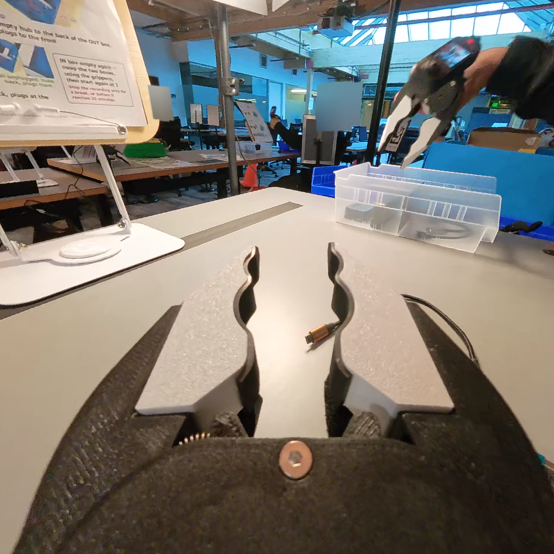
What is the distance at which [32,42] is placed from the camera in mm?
345

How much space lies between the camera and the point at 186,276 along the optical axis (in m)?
0.367

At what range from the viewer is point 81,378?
0.748ft

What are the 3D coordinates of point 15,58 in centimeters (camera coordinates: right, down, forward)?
(-30.1, -25.5, 33.8)

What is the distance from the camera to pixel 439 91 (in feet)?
1.330

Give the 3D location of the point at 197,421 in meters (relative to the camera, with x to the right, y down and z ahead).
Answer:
(-0.018, 0.034, 0.066)

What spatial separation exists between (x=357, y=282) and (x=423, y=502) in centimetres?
6.8

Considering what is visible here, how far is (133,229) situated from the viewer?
0.499m

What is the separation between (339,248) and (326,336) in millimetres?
162

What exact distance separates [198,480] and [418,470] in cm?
3.9

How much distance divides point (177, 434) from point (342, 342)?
0.047 metres

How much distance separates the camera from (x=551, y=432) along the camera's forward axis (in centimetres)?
18.3

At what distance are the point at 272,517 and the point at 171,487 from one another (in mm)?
18

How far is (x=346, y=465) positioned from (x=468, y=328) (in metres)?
0.304

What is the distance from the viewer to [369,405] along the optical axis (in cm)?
6.5

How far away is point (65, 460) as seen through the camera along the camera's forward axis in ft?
0.188

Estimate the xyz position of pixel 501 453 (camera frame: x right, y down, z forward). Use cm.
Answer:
(4.5, 3.5, 5.2)

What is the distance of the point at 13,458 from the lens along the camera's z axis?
0.581ft
